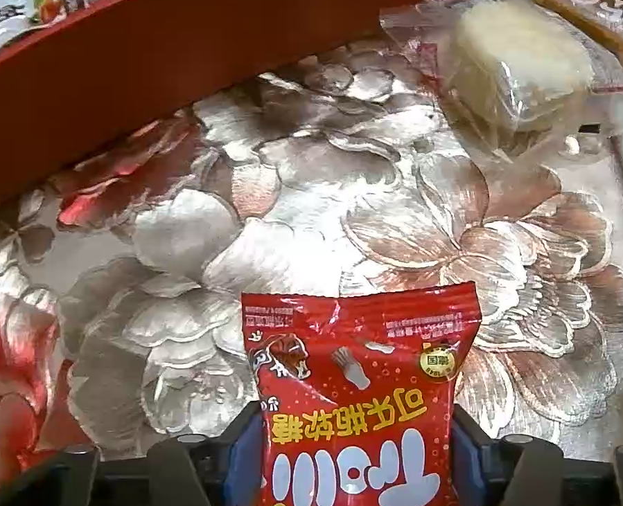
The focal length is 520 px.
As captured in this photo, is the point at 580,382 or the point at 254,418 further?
the point at 580,382

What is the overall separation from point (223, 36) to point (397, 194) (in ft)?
0.320

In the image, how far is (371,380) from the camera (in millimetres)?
134

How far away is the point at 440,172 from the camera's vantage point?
0.201 metres

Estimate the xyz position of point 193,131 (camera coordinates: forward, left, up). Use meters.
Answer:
(0.219, 0.052, 0.053)

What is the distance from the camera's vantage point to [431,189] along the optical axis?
0.198 metres

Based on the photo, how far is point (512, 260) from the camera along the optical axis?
0.596 ft

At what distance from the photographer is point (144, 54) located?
0.615ft

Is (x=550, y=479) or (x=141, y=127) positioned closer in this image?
(x=550, y=479)

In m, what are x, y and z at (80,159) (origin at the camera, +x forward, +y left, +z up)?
(0.218, 0.106, 0.044)

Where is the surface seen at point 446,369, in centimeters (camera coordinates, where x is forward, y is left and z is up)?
(13.2, -3.6, -3.1)

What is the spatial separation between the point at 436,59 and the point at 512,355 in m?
0.142

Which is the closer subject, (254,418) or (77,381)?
(254,418)

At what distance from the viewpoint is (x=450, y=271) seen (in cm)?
18.2

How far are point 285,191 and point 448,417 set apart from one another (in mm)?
110

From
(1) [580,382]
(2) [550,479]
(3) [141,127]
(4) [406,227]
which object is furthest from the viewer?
(3) [141,127]

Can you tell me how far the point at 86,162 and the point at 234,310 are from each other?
103 millimetres

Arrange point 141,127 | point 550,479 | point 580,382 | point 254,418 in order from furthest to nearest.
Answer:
point 141,127, point 580,382, point 254,418, point 550,479

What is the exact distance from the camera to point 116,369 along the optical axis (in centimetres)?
17.8

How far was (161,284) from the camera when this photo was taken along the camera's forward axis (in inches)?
7.46

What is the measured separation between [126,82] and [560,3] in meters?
0.187

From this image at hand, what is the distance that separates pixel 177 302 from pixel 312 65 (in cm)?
12.5

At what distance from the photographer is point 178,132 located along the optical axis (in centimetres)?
22.0
